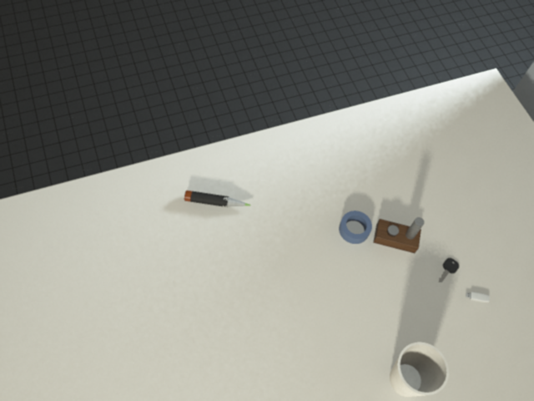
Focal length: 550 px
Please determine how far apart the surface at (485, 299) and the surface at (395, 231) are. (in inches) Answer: 6.5
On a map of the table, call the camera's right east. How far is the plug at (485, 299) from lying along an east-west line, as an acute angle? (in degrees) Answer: 10
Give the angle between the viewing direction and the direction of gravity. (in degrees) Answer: 28
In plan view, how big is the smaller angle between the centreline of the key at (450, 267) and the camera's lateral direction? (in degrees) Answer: 50
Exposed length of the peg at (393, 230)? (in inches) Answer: 0.3
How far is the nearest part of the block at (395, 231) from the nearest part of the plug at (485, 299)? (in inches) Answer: 3.7
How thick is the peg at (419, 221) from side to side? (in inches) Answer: 0.6
